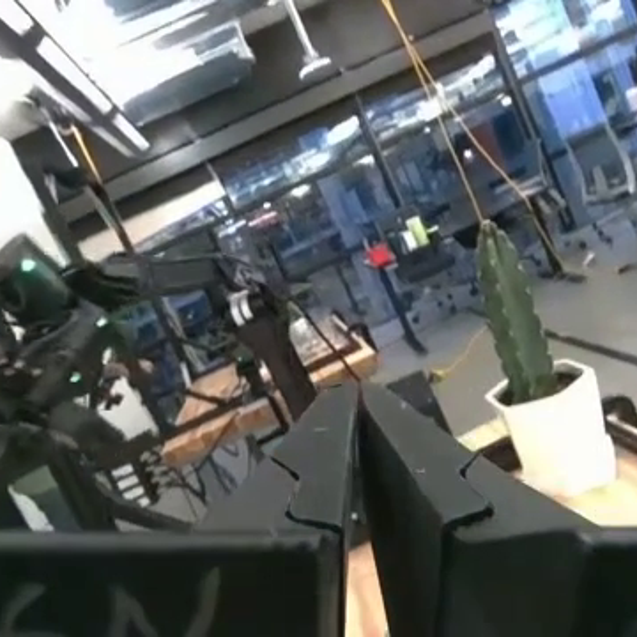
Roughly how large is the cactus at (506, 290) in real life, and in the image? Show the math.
Physical size ≈ 24.0 cm
Edge pixels: (488, 222), (535, 398)
Apparent size = √((535 - 488)² + (398 - 222)²) = 182 px
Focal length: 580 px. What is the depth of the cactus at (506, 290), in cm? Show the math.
Depth = focal length · physical size / apparent size = 580 · 24.0 / 182 = 76.5 cm
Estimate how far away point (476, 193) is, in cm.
486.2
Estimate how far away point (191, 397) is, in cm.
226.6
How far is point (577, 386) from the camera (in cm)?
72.2
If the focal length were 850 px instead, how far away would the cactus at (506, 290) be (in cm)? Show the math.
Depth = focal length · physical size / apparent size = 850 · 24.0 / 182 = 112.1 cm
